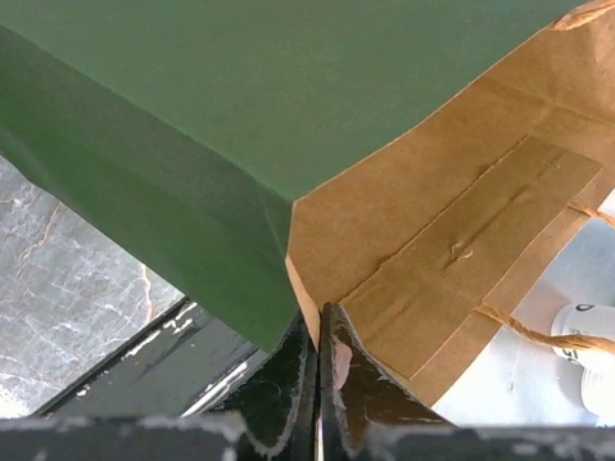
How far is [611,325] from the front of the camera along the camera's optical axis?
0.55 meters

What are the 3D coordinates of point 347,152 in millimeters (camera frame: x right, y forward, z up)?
(6, 88, 12)

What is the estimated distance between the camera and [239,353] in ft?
1.34

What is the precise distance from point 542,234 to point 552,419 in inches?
19.74

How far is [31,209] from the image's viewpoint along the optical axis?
330 millimetres

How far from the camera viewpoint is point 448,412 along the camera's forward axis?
53.9 centimetres

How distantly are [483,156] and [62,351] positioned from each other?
273mm

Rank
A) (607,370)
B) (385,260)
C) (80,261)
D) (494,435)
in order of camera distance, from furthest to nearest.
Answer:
(607,370) → (80,261) → (385,260) → (494,435)

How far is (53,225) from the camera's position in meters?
0.34

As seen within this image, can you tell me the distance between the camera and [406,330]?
0.597 feet

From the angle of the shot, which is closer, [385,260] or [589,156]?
[385,260]

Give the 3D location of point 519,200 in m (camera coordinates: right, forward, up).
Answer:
(0.092, 0.238, 0.013)

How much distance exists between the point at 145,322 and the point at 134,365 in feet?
0.10

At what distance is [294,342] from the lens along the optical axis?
110mm

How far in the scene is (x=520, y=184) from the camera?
245 millimetres

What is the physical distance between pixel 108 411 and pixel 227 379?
8.4 centimetres

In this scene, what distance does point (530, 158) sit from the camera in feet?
0.84

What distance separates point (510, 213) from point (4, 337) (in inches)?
11.39

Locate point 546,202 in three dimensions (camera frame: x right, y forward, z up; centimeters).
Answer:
(10.4, 23.7, 1.2)

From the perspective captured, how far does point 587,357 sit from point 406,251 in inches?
17.93

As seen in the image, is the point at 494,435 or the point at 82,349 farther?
the point at 82,349

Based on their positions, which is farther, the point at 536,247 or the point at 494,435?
the point at 536,247

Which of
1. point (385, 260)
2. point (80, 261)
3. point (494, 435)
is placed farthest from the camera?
point (80, 261)
